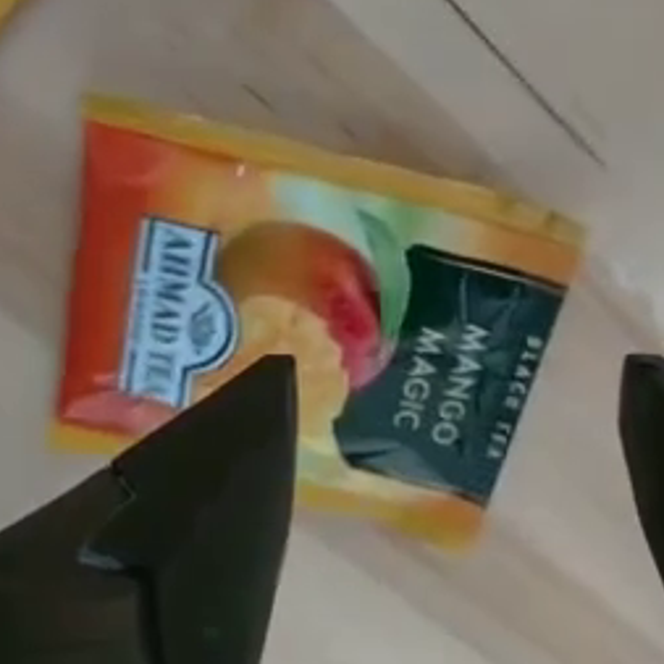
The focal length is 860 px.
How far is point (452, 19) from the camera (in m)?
0.121
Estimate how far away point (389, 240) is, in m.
0.132
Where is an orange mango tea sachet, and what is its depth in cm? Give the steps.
Position in the image: (271, 248)
Edge pixels: (73, 267), (534, 384)
Apparent size = sqrt((534 - 73)^2 + (384 - 267)^2) = 476 px
Actual size ≈ 7.7 cm
Depth = focal length * actual size / apparent size = 860 * 7.7 / 476 = 13.9 cm
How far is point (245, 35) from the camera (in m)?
0.124
